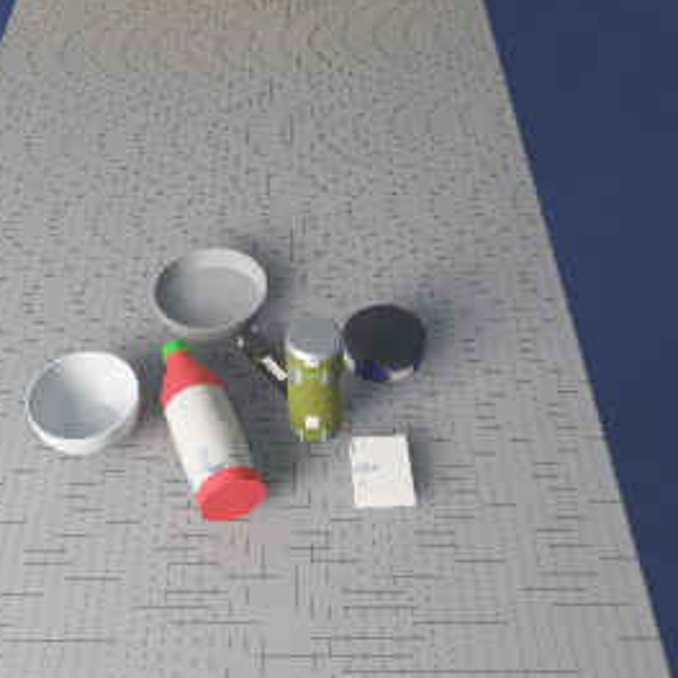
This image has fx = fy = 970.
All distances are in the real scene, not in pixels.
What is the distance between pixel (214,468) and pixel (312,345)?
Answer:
0.14 m
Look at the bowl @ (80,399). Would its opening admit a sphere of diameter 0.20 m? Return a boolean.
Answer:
False
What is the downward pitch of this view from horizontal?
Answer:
49°
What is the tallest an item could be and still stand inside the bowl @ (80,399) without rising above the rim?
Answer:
0.05 m
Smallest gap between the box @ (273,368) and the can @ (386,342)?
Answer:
0.06 m
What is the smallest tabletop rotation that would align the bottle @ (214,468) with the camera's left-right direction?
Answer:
68°
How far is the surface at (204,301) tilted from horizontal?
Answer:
0°
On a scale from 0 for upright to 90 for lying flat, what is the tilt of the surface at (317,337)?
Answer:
90°
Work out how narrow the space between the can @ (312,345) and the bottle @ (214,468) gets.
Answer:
0.05 m
